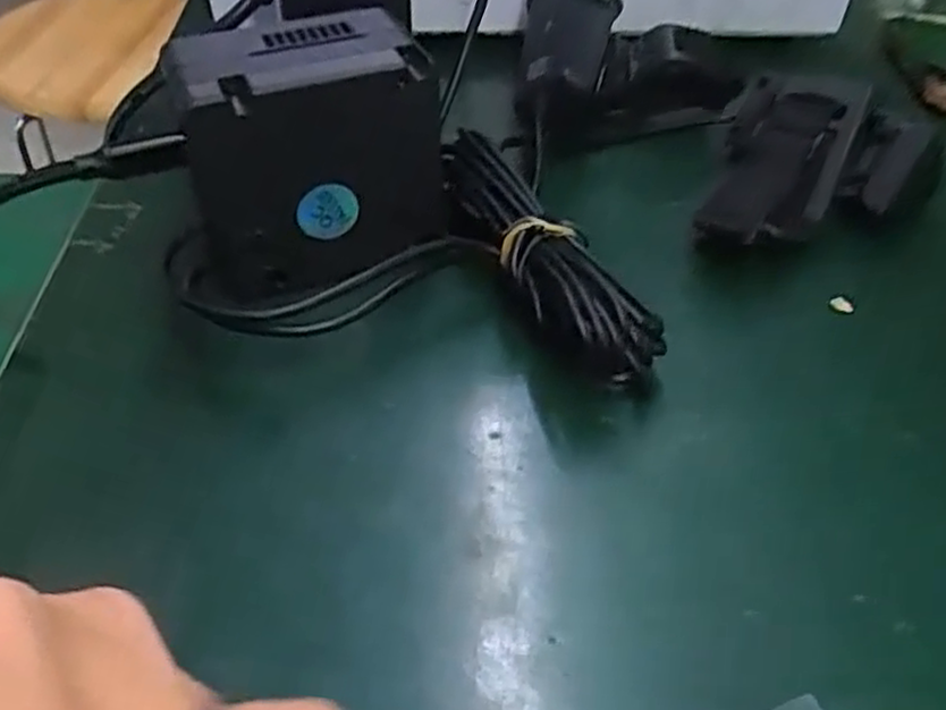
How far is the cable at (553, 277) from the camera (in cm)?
26.9
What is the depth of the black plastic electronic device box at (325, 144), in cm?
28.0
